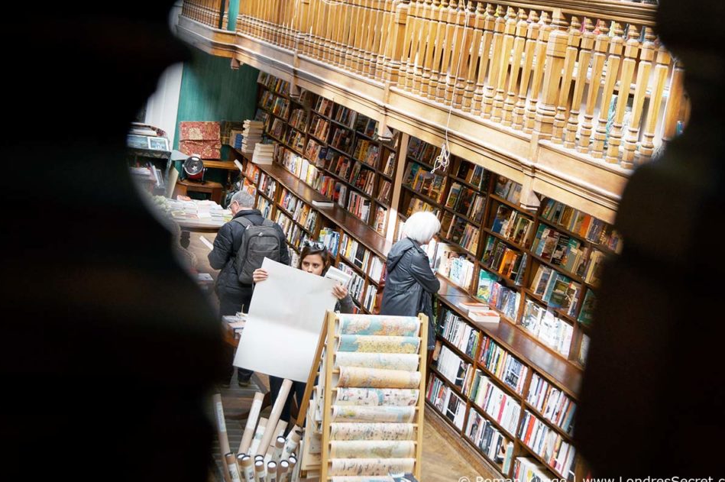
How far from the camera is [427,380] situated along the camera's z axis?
7.99 metres

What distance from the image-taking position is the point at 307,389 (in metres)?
5.20

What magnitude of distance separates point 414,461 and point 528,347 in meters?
2.25

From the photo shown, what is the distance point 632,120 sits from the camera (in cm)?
452

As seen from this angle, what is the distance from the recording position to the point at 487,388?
7167mm

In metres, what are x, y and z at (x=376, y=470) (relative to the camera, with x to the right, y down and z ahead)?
(0.08, 1.26, 4.74)

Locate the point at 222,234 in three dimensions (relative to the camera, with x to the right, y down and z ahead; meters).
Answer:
(-1.10, -0.05, 6.76)

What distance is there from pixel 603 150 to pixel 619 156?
114mm

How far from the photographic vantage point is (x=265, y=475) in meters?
4.52

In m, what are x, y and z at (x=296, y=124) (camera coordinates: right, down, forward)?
(-0.95, -1.70, 12.49)

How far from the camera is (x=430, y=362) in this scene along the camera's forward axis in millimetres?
8009

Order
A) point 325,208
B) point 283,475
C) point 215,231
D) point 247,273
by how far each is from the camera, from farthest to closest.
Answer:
point 325,208 > point 215,231 > point 247,273 > point 283,475

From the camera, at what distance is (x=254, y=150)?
1313 cm

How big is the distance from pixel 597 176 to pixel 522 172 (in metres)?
0.78

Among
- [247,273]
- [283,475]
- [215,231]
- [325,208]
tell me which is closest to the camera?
[283,475]

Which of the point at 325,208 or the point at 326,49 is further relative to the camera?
the point at 325,208

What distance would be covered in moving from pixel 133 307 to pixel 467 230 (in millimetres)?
7800

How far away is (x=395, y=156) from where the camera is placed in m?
9.35

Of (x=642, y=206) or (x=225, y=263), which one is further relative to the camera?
(x=225, y=263)

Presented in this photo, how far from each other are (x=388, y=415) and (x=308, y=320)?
97 cm

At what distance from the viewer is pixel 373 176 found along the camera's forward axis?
32.5 ft

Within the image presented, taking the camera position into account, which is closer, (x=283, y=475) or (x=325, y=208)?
(x=283, y=475)

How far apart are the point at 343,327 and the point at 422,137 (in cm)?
240
